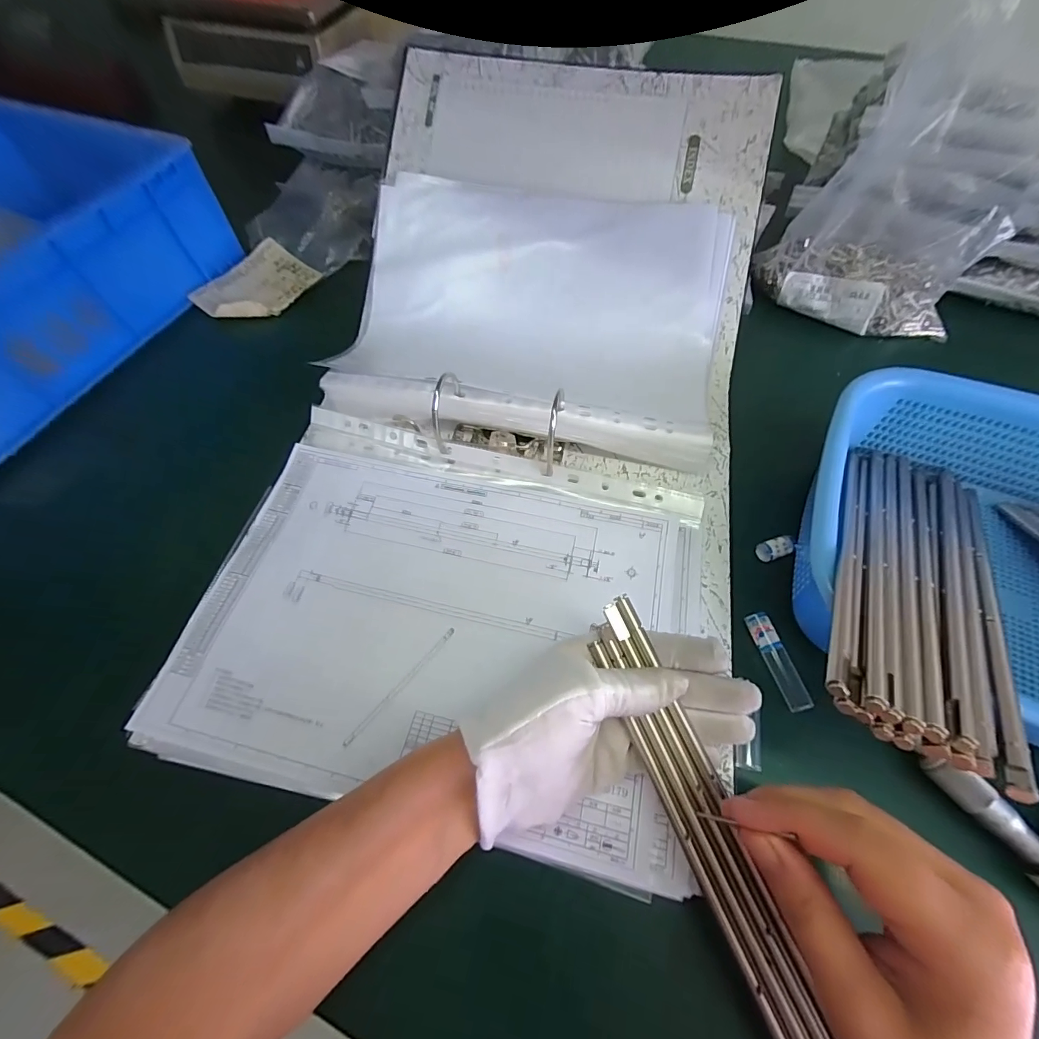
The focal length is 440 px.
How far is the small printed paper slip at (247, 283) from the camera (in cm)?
44.5
